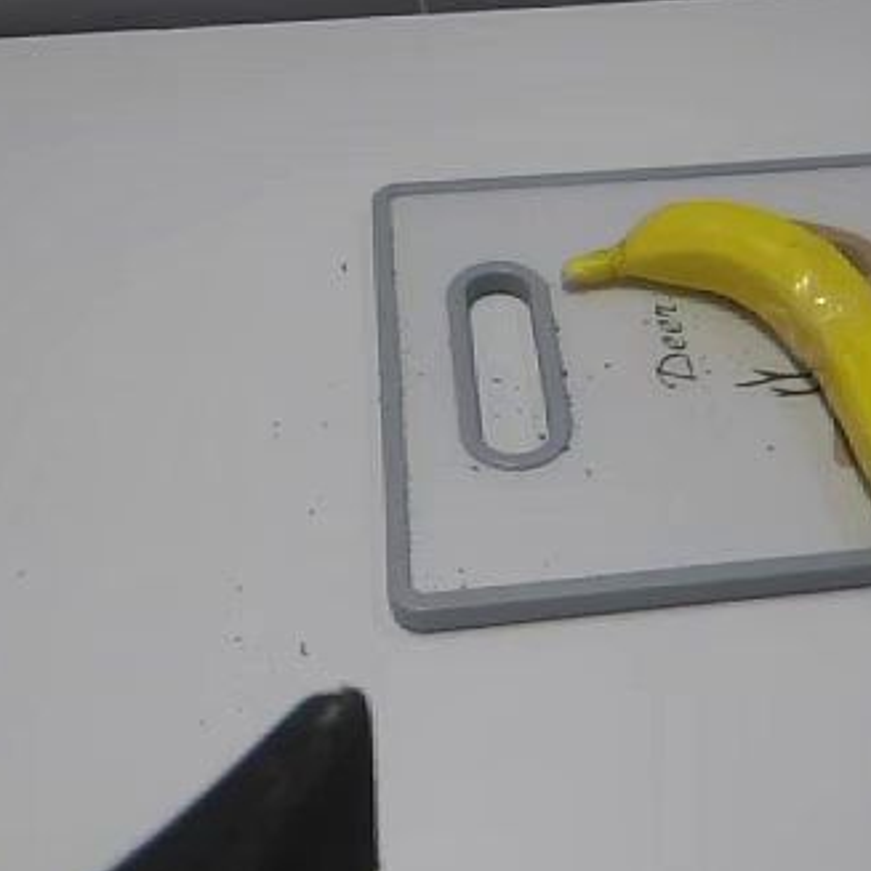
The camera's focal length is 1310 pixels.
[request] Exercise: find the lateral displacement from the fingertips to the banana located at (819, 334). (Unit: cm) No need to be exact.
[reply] Right 7 cm
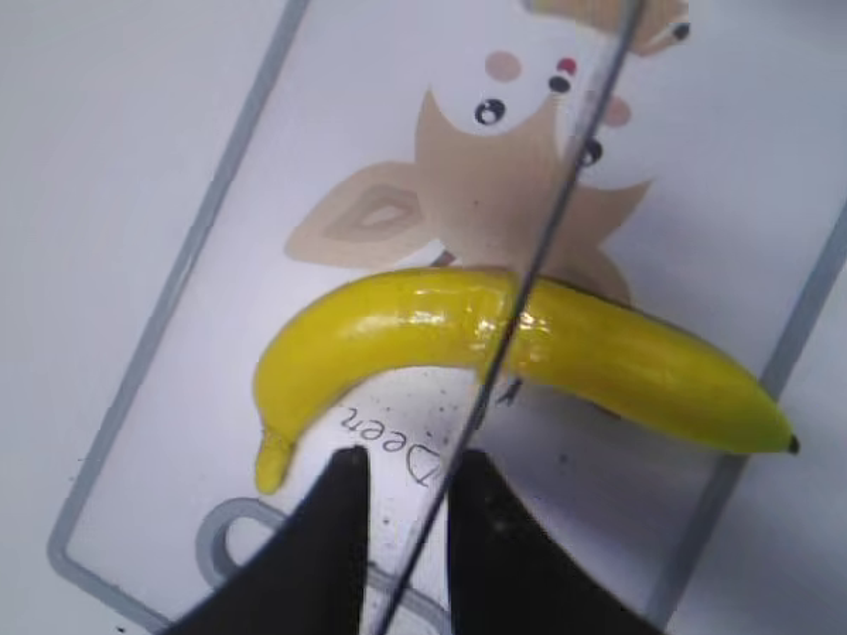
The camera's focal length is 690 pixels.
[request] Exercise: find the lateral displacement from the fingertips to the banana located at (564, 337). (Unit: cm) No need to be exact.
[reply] Right 5 cm
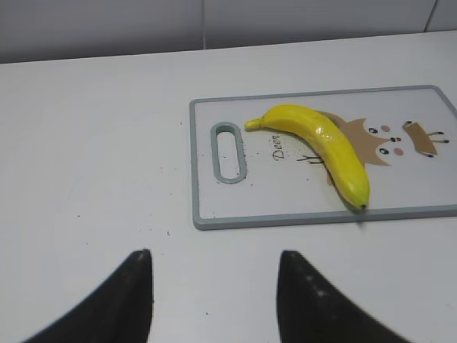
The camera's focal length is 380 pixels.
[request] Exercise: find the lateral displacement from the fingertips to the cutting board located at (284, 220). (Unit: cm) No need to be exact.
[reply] Right 8 cm
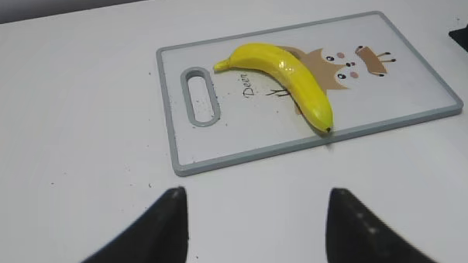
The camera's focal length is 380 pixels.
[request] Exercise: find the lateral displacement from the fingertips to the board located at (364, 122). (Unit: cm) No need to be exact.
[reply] Right 13 cm
